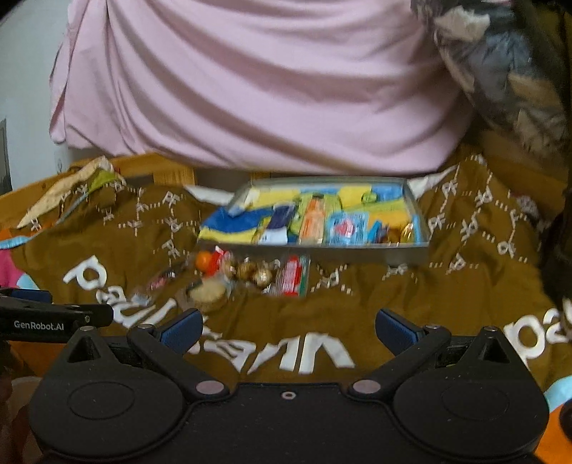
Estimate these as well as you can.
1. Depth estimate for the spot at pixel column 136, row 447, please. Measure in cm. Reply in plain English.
The estimated depth of the spot at pixel column 136, row 447 from the camera is 3.2 cm.
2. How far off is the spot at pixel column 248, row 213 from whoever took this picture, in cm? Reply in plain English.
The spot at pixel column 248, row 213 is at a depth of 53.5 cm.
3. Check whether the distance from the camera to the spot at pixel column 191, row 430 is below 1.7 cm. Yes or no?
No.
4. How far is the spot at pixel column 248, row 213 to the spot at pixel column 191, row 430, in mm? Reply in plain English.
The straight-line distance between the spot at pixel column 248, row 213 and the spot at pixel column 191, row 430 is 509 mm.
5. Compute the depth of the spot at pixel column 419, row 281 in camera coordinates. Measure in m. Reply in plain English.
The depth of the spot at pixel column 419, row 281 is 0.314 m.
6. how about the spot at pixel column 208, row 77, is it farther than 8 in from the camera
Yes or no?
Yes.
